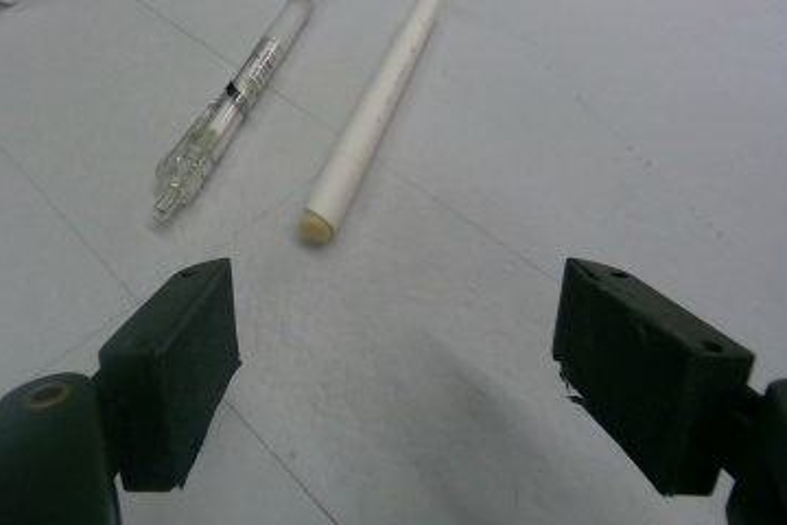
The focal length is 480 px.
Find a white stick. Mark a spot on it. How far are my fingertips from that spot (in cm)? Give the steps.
Where the fingertips would meet: pixel (390, 289), depth ≈ 11.2 cm
White stick: pixel (372, 121), depth ≈ 17.4 cm
Forward = object depth - fingertip depth = 17.4 - 11.2 = 6.2 cm
Right of the fingertips ≈ -0.2 cm
Down from the fingertips ≈ -5.8 cm
Straight-line distance = √(forward² + right² + down²) = √(6.2² + (-0.2)² + (-5.8)²) = 8.5 cm
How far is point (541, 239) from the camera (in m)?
0.157
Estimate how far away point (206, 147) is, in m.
0.164
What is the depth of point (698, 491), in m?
0.069
